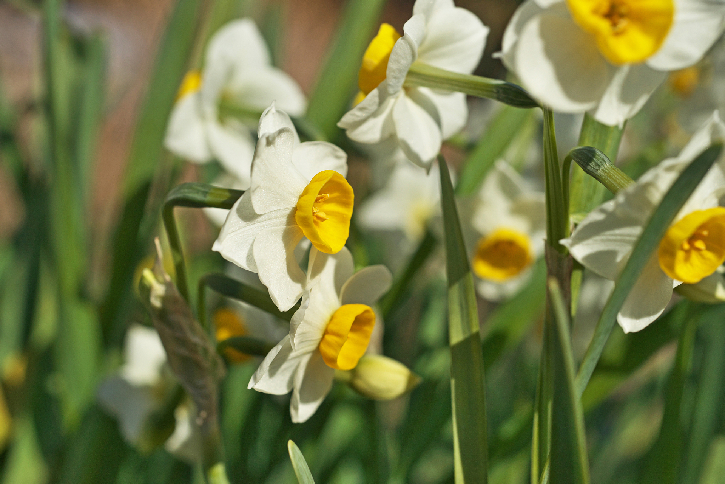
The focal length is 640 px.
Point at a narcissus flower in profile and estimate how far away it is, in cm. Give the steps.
Pixel: (288, 207)
Opposite edges: (272, 299), (288, 116)
Size in the image = sqrt((288 - 272)^2 + (299 - 116)^2) = 184 px
True size ≈ 3.3 cm
Depth = focal length * true size / size in the image = 640 * 3.3 / 184 = 11.5 cm
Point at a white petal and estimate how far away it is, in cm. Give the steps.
Pixel: (560, 63)
Opposite edges: (527, 22), (595, 104)
Size in the image = sqrt((595 - 527)^2 + (104 - 22)^2) = 107 px
True size ≈ 1.7 cm
Depth = focal length * true size / size in the image = 640 * 1.7 / 107 = 10.2 cm
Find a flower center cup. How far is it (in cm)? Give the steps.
Pixel: (326, 211)
Opposite edges: (324, 252), (327, 170)
Size in the image = sqrt((327 - 324)^2 + (252 - 170)^2) = 82 px
True size ≈ 1.5 cm
Depth = focal length * true size / size in the image = 640 * 1.5 / 82 = 11.7 cm
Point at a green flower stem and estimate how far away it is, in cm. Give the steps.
Pixel: (468, 86)
Opposite edges: (408, 72), (538, 103)
Size in the image = sqrt((538 - 408)^2 + (103 - 72)^2) = 134 px
True size ≈ 2.5 cm
Depth = focal length * true size / size in the image = 640 * 2.5 / 134 = 11.9 cm
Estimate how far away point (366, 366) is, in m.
0.145
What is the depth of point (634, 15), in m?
0.099
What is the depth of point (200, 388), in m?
0.138
